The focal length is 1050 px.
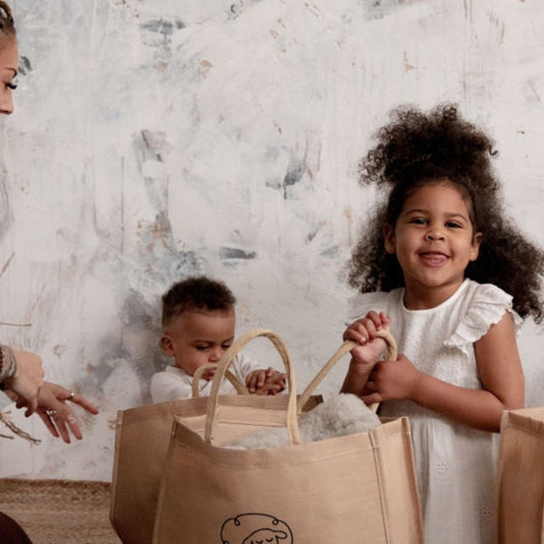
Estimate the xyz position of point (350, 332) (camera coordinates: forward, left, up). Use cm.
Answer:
(167, -13, -10)

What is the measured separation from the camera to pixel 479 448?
1.74 m

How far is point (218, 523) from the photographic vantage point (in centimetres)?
140

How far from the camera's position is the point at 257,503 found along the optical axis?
1375 mm

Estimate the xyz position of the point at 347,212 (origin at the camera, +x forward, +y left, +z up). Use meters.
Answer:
(2.54, -0.18, 0.14)

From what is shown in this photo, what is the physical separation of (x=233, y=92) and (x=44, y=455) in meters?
1.02

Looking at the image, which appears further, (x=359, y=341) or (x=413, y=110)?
(x=413, y=110)

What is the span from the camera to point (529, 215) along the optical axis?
2480mm

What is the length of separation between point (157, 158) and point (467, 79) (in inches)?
30.4

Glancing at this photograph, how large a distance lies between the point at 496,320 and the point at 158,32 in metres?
1.24

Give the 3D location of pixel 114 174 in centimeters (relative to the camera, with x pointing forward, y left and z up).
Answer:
(260, 39, 24)

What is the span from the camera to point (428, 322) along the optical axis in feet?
6.01

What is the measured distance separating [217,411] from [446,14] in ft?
4.18

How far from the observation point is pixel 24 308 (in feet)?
8.69

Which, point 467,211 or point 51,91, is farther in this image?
point 51,91

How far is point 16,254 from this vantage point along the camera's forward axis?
2641 millimetres

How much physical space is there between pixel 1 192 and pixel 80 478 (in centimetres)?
74

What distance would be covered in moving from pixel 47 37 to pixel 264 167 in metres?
0.62

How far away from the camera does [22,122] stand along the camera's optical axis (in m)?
2.61

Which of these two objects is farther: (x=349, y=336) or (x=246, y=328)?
(x=246, y=328)

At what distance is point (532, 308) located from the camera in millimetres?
1982
